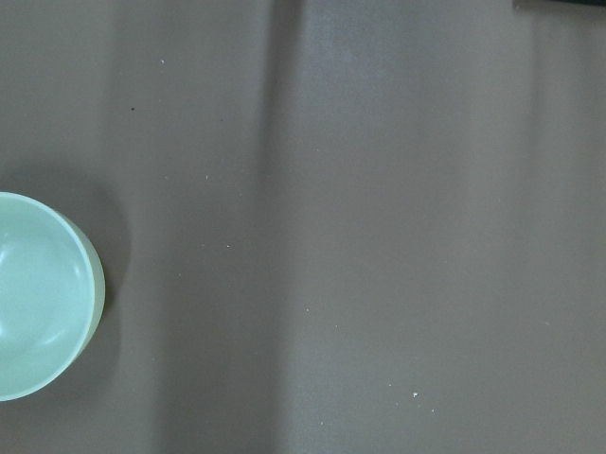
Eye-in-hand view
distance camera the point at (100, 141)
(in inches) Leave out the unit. 13.3
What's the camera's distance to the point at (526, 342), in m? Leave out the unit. 0.323
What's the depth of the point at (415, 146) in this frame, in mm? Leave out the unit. 330
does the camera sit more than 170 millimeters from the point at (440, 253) Yes
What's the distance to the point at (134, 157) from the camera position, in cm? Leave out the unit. 33.7
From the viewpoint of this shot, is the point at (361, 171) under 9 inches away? No
